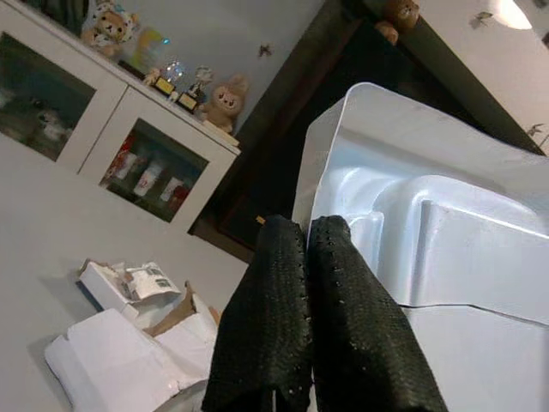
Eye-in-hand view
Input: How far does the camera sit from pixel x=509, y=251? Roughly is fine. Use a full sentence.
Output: The camera sees pixel x=509, y=251 at a depth of 0.13 meters.
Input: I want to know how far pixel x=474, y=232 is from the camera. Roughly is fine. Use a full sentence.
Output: Pixel x=474, y=232 sits 0.13 meters from the camera.
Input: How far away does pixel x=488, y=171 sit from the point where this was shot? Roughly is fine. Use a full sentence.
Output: Pixel x=488, y=171 lies at roughly 0.14 meters from the camera.
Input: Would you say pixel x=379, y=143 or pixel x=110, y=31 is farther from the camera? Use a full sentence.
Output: Ranking pixel x=379, y=143 and pixel x=110, y=31 by depth, the farther comes out as pixel x=110, y=31.
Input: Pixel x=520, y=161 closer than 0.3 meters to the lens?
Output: yes
